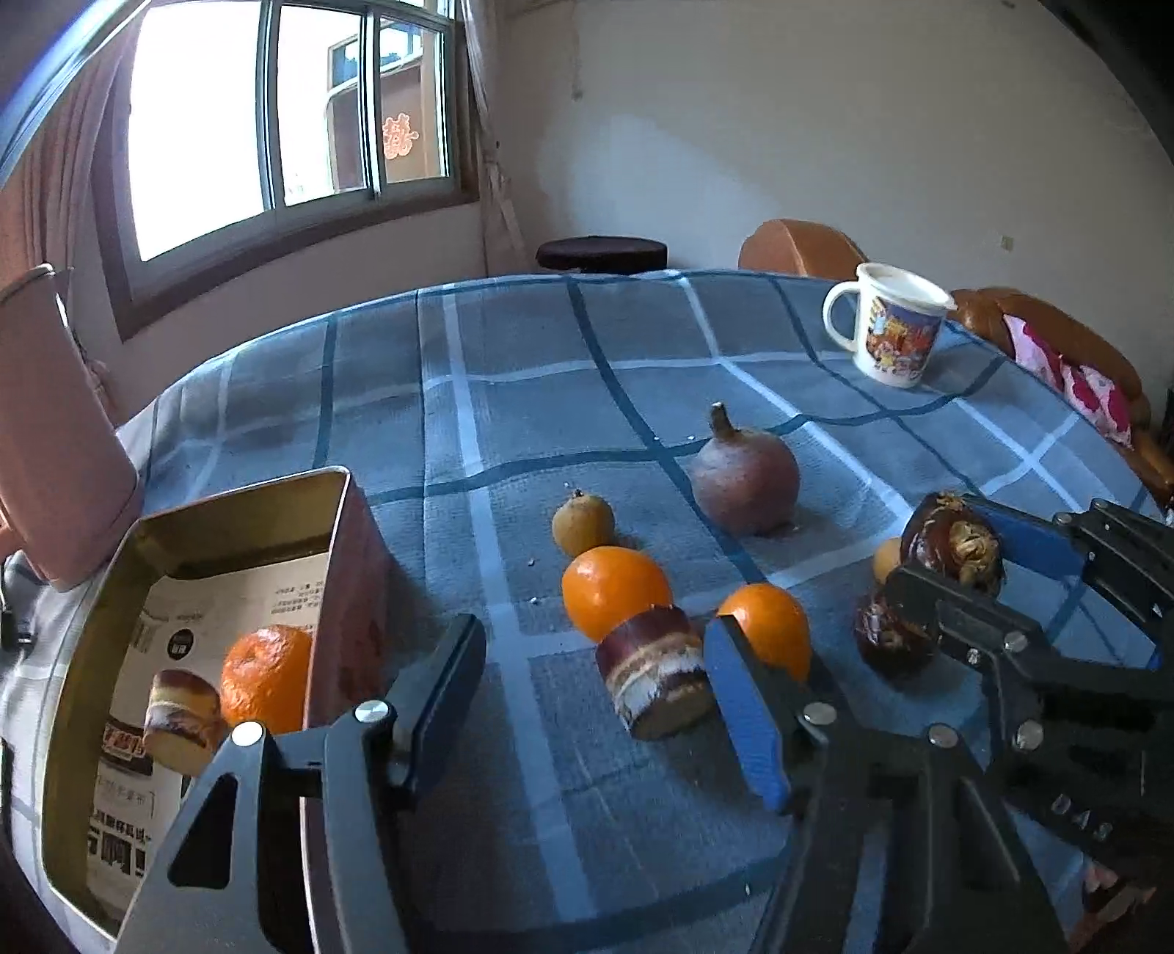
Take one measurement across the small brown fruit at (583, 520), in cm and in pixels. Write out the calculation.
True size ≈ 2.6 cm
Opposite edges: (551, 532), (612, 511)
Apparent size = √((612 − 551)² + (532 − 511)²) = 65 px
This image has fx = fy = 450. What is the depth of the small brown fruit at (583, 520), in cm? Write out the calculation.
Depth = focal length × true size / apparent size = 450 × 2.6 / 65 = 18.0 cm
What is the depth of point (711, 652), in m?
0.109
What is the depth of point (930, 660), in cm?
13.8
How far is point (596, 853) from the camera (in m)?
0.101
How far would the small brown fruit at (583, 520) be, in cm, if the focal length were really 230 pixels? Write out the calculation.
Depth = focal length × true size / apparent size = 230 × 2.6 / 65 = 9.2 cm
